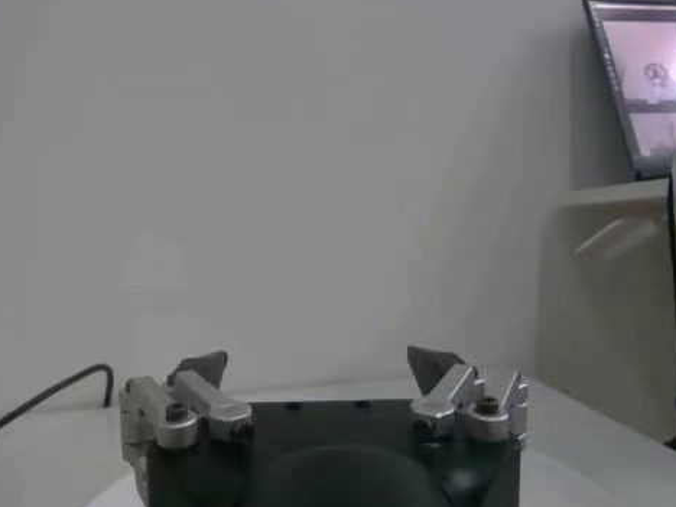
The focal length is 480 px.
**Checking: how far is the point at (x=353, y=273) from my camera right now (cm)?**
57 cm.

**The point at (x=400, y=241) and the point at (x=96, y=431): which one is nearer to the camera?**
The point at (x=96, y=431).

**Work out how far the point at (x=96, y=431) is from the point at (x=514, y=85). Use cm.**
62 cm.

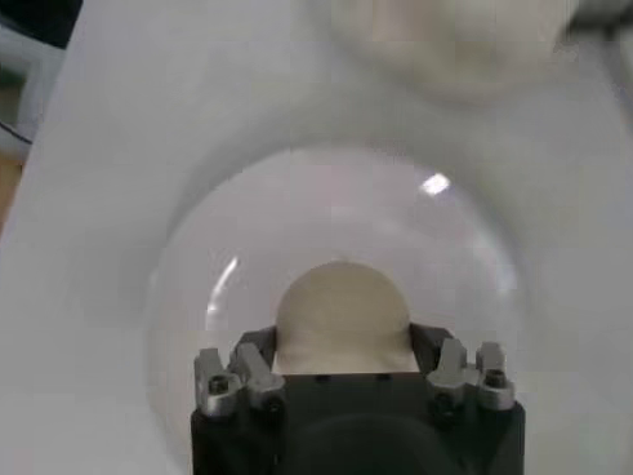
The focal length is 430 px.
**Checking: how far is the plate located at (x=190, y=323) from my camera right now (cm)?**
34 cm.

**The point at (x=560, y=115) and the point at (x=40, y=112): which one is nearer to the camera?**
The point at (x=560, y=115).

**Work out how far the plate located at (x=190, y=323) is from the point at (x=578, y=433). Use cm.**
37 cm.

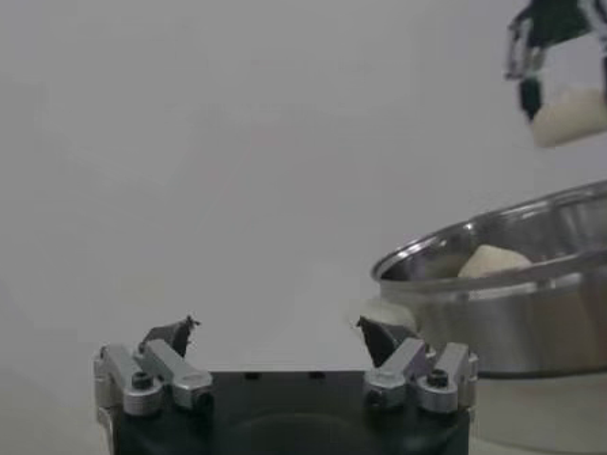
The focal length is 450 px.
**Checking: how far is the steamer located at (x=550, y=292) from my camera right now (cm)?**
30 cm.

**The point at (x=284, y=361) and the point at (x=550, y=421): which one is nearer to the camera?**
The point at (x=550, y=421).

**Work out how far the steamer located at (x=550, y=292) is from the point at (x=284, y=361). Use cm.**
47 cm.

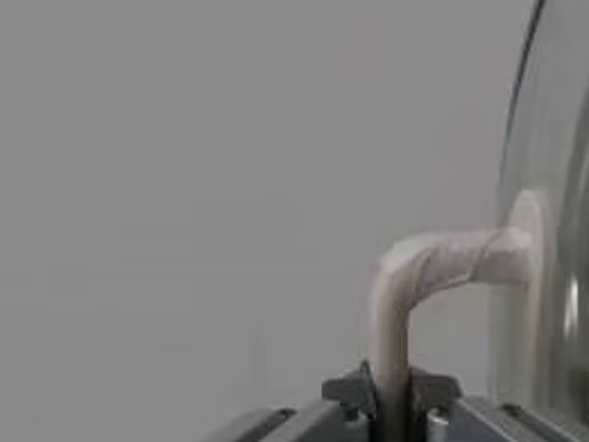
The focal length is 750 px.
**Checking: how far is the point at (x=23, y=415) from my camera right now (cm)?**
50 cm.

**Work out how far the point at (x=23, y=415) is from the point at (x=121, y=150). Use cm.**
18 cm.

